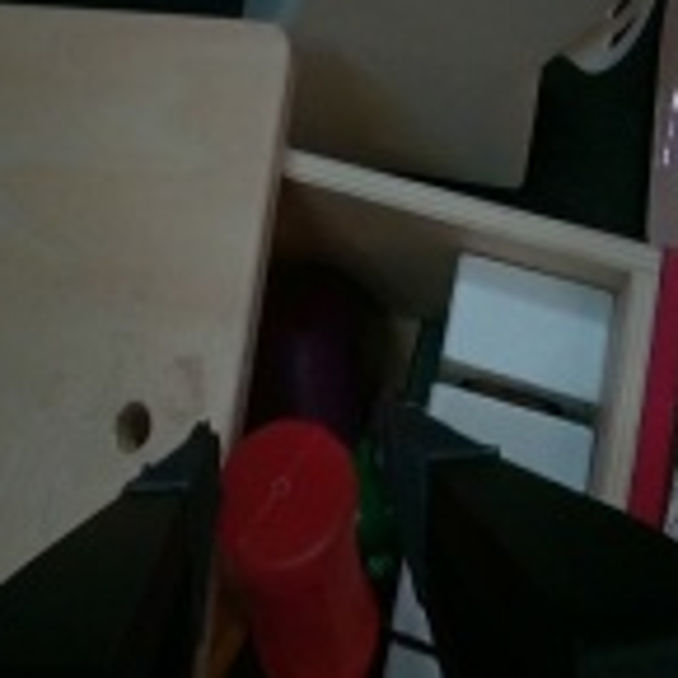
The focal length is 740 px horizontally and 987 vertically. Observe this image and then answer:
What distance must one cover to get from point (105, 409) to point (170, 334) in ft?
0.065

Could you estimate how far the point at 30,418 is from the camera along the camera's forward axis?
16.6 cm

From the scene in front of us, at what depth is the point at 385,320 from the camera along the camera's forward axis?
25.9cm

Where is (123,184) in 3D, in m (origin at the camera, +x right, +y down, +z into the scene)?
(-0.052, -0.028, 0.173)

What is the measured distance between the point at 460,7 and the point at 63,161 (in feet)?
0.345

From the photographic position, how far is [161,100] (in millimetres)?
176

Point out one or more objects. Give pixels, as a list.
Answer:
- red ketchup bottle (287, 600)

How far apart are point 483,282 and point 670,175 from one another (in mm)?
105

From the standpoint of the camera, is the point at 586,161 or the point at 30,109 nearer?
the point at 30,109

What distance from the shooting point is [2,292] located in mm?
171

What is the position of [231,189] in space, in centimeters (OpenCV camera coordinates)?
(-2.5, -2.6, 16.9)

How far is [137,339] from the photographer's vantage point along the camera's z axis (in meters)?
0.166

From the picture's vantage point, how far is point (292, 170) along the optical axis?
0.179 meters

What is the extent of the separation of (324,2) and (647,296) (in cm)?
10.1

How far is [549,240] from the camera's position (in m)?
0.170

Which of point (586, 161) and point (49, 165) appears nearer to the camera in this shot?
point (49, 165)

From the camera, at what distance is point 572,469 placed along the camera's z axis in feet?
0.565
